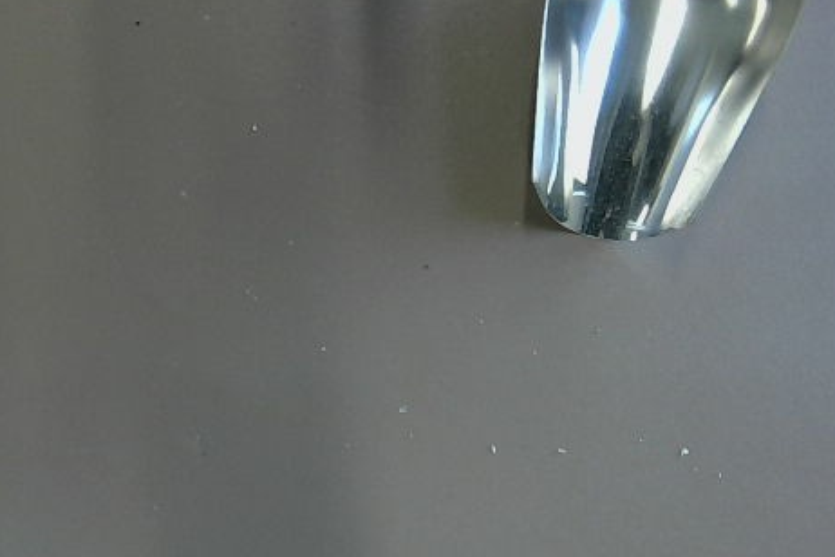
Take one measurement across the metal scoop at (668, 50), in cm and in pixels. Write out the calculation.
Actual size: about 9.2 cm
Opposite edges: (540, 32), (775, 65)
Apparent size = sqrt((775 - 540)^2 + (65 - 32)^2) = 237 px
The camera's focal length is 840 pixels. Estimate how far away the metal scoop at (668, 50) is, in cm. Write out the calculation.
Depth = focal length * actual size / apparent size = 840 * 9.2 / 237 = 32.6 cm
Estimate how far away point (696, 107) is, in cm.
33.0
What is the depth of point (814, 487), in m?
0.351
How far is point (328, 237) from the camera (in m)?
0.362
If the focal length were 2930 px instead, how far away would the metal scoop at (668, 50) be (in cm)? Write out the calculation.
Depth = focal length * actual size / apparent size = 2930 * 9.2 / 237 = 113.7 cm
